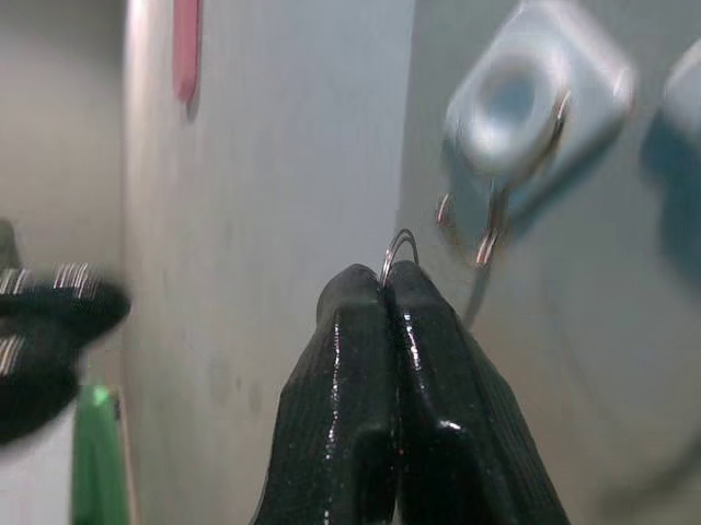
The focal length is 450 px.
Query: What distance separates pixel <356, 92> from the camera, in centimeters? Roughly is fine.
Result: About 20 cm from the camera.
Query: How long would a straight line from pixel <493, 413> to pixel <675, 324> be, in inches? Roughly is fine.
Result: Best guess: 2 in.
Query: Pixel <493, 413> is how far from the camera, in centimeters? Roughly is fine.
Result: About 6 cm from the camera.
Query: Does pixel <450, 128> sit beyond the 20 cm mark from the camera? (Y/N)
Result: N
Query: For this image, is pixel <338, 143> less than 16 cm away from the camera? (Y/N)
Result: N
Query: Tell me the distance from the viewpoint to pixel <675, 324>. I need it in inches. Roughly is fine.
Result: Depth: 3 in.
